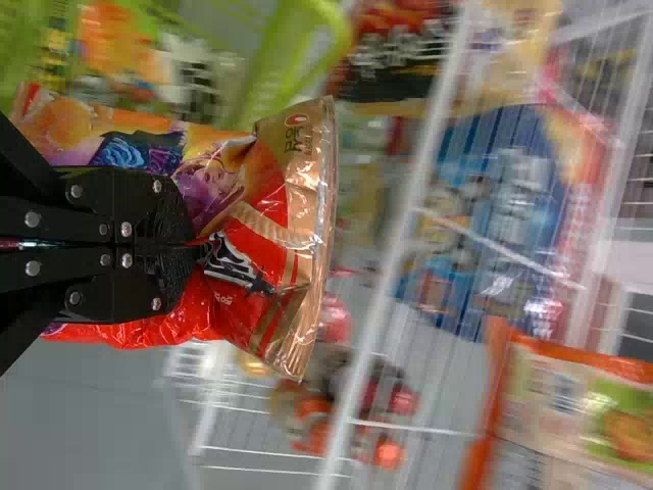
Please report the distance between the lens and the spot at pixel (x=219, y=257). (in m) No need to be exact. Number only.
0.17
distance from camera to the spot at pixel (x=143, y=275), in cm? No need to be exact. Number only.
14
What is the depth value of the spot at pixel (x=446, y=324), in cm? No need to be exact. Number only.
45
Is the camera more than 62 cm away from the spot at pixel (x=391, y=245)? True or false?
false
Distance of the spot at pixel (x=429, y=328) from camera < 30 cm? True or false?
false
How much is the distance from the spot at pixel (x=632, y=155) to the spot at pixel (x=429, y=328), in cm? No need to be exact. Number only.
29
